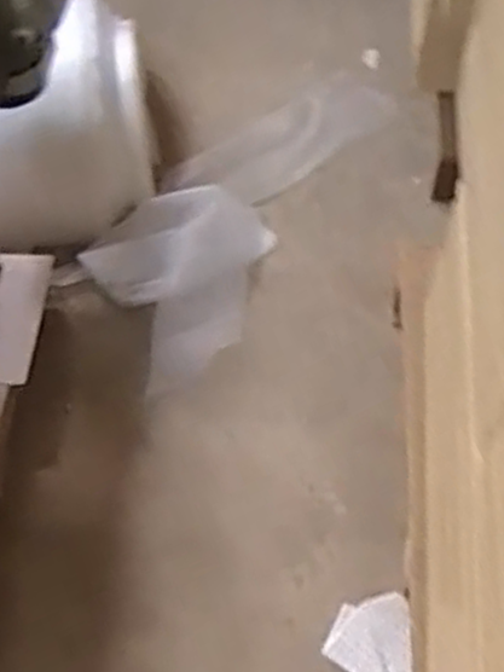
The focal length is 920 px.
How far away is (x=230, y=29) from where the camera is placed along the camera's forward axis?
1.968 m

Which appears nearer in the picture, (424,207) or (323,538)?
(323,538)

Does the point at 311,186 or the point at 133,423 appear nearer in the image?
the point at 133,423

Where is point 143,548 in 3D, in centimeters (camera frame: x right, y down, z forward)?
(-16.8, 32.7, 142.8)

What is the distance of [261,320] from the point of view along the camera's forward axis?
1604 mm

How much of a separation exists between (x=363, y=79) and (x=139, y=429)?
3.048 ft

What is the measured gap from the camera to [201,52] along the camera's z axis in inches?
76.12

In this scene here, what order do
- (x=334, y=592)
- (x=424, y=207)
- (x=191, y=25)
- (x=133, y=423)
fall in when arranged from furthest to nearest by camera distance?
(x=191, y=25) → (x=424, y=207) → (x=133, y=423) → (x=334, y=592)

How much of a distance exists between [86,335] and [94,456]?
21.9cm

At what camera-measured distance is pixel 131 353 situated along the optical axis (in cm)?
157.4

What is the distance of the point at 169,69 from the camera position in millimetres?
1915

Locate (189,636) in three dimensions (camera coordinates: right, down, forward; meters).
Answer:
(-0.092, 0.438, 1.353)

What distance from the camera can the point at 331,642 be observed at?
4.310 feet

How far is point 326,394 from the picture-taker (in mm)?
1528

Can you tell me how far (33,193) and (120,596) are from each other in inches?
31.23

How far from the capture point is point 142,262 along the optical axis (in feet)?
5.379

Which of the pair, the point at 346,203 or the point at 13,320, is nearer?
the point at 13,320

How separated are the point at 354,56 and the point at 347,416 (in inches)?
33.77

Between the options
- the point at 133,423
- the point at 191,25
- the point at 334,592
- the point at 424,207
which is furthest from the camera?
the point at 191,25

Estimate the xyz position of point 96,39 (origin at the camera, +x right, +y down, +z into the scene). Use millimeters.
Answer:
(-279, -532, 1648)

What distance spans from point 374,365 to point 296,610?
42.4 cm

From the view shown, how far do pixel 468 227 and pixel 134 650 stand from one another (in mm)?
766

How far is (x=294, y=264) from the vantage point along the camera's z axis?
1.669m
